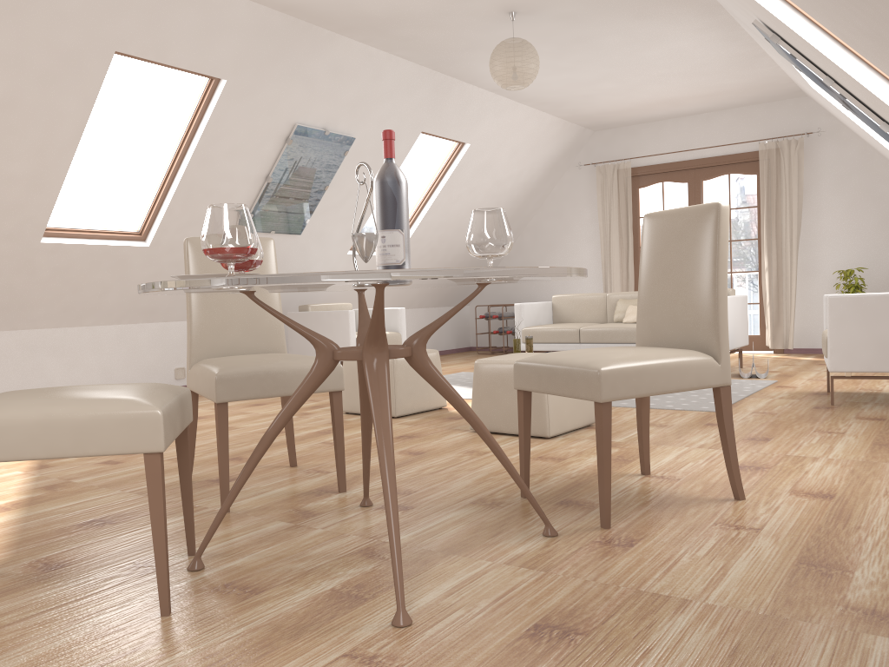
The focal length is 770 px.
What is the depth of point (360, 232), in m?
2.10
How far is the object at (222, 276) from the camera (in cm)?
204.5
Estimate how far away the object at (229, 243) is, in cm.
187.5
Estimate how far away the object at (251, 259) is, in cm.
238.1
